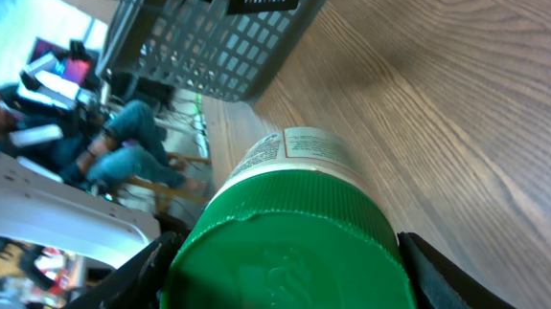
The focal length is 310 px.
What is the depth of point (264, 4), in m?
0.345
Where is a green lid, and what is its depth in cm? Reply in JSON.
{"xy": [288, 248], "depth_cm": 7.6}
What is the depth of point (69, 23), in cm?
393.2
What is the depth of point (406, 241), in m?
0.087
